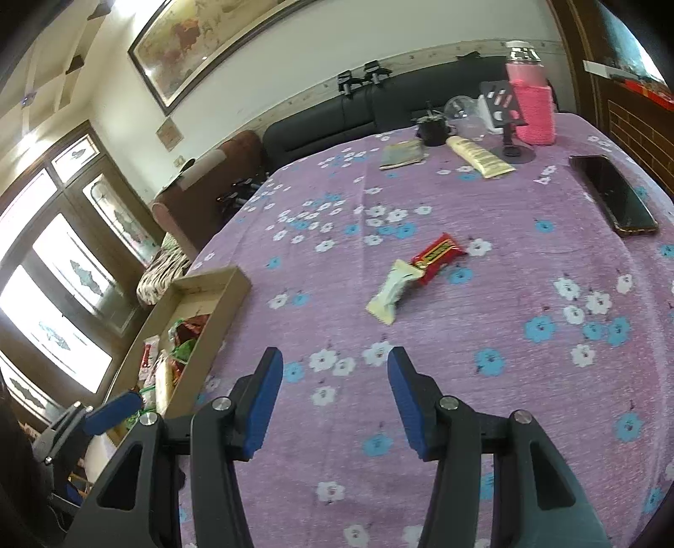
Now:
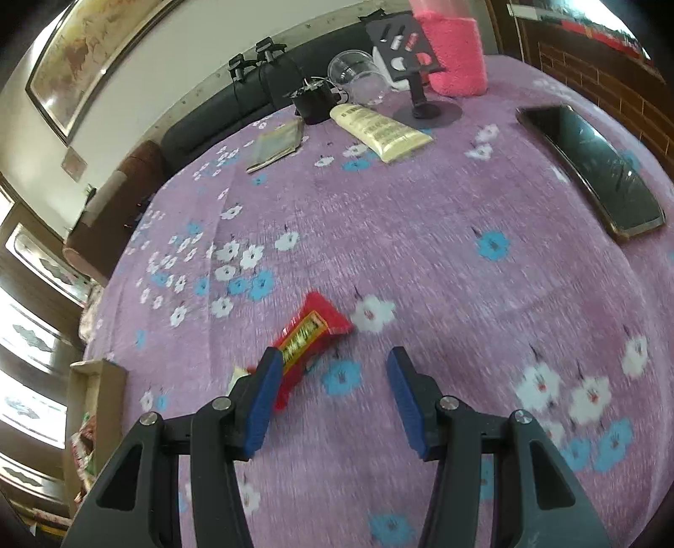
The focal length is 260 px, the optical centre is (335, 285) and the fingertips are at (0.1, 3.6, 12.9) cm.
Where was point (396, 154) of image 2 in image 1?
[492, 174]
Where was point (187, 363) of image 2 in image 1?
[335, 272]
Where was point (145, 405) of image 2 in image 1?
[274, 304]
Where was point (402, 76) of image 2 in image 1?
[499, 125]
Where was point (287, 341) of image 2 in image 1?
[428, 253]
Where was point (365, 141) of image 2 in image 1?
[472, 163]
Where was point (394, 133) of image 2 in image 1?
[492, 162]
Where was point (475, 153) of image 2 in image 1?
[540, 181]
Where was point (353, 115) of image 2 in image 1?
[464, 145]
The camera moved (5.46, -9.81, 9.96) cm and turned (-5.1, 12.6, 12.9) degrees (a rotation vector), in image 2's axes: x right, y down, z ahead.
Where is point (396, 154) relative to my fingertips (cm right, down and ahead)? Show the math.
Match in image 1: (492, 174)
Lens distortion: too large to triangulate
Depth ≈ 20.1 cm
Right of the camera ≈ 5.3 cm
Down from the camera ≈ -11.4 cm
Offset = (right, down, depth) - fingertips = (5.3, -11.4, 20.1) - (0.1, 3.6, 12.9) = (5.2, -15.0, 7.2) cm
Between the fingers? no
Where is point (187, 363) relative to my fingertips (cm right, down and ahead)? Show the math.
Match in image 1: (335, 272)
Lens distortion: too large to triangulate
Depth ≈ 18.4 cm
Right of the camera ≈ -12.4 cm
Down from the camera ≈ 6.5 cm
Offset = (right, down, depth) - fingertips = (-12.4, 6.5, 18.4) - (0.1, 3.6, 12.9) = (-12.5, 2.9, 5.5) cm
Between the fingers? no
